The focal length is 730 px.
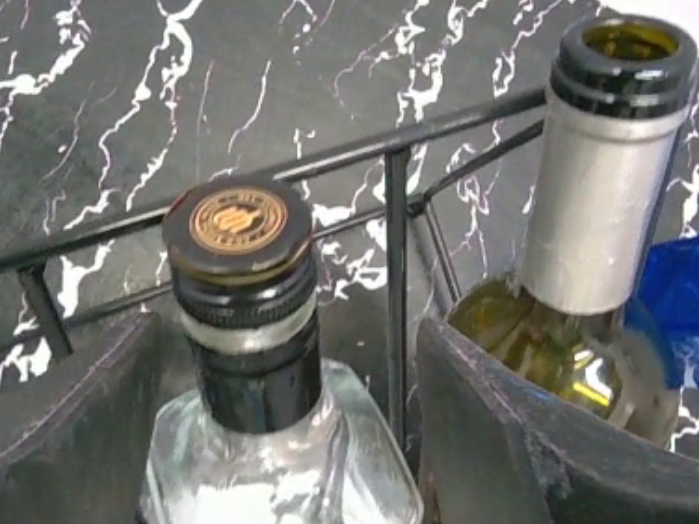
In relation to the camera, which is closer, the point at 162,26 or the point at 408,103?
the point at 162,26

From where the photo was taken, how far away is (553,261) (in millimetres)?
182

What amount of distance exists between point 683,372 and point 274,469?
0.289 metres

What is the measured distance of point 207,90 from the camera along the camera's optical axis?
14.35 inches

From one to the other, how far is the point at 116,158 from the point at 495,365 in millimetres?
277

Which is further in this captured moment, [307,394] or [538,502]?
[307,394]

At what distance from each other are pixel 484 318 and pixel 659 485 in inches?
5.71

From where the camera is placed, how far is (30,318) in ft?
1.080

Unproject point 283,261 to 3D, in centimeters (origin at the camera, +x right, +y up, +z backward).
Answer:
(-1.2, 0.0, -13.3)

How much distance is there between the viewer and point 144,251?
34.7 cm

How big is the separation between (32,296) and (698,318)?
0.977ft

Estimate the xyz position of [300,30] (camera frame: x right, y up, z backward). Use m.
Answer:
(-0.026, 0.122, -0.381)

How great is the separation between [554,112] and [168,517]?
0.437 ft

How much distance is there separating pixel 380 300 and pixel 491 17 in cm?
17.4

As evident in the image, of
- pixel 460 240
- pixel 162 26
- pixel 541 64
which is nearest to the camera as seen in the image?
pixel 162 26

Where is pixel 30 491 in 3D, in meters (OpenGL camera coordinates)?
(-0.033, -0.024, -0.074)

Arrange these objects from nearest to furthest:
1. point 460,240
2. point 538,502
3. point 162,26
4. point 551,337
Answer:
point 538,502, point 551,337, point 162,26, point 460,240

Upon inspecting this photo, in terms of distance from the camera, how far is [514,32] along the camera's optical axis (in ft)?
1.366

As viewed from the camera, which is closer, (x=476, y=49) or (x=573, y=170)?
(x=573, y=170)

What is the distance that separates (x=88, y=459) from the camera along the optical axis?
0.311 feet

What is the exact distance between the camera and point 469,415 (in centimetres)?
10.6

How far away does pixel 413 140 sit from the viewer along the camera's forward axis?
16.4 centimetres

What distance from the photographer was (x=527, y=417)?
94 mm
